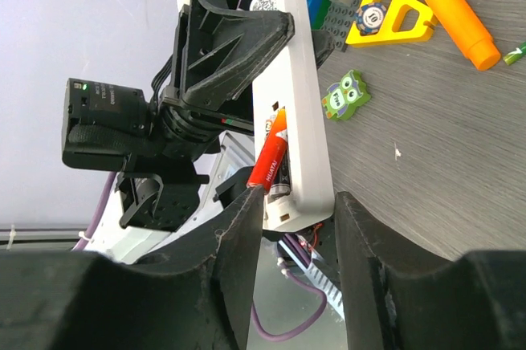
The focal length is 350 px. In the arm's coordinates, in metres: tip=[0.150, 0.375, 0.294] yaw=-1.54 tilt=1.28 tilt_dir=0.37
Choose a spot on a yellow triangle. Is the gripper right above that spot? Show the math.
Yellow triangle: pixel (389, 36)
Going straight down, the gripper lands at: (297, 197)
Offset right in the image ≈ -0.112 m (as if seen from straight overhead; perspective puts the point's pixel right of the landing spot)
Offset up in the image ≈ 0.245 m
Image right, in the arm's axes = (cos(yaw), sin(yaw)) = (cos(-1.54), sin(-1.54)) = (0.031, -1.000)
Image up, in the arm's axes = (-sin(yaw), cos(yaw)) = (1.000, 0.031)
Move = offset right · image right + offset up · image up = -0.112 · (0.031, -1.000) + 0.245 · (1.000, 0.031) = (0.242, 0.120) m
New position = tip + move = (0.150, 0.375) + (0.242, 0.120) = (0.392, 0.495) m
Distance to move = √(0.242² + 0.120²) = 0.270 m
Lined up (within 0.02 m)? 0.270 ≥ 0.02, so no
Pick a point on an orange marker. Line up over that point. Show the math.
Orange marker: pixel (454, 14)
Going straight down, the gripper lands at: (297, 197)
Offset right in the image ≈ -0.019 m (as if seen from straight overhead; perspective puts the point's pixel right of the landing spot)
Offset up in the image ≈ 0.221 m
Image right, in the arm's axes = (cos(yaw), sin(yaw)) = (cos(-1.54), sin(-1.54)) = (0.031, -1.000)
Image up, in the arm's axes = (-sin(yaw), cos(yaw)) = (1.000, 0.031)
Move = offset right · image right + offset up · image up = -0.019 · (0.031, -1.000) + 0.221 · (1.000, 0.031) = (0.220, 0.026) m
New position = tip + move = (0.150, 0.375) + (0.220, 0.026) = (0.370, 0.401) m
Distance to move = √(0.220² + 0.026²) = 0.222 m
Lined up already (within 0.02 m)? 0.222 ≥ 0.02, so no
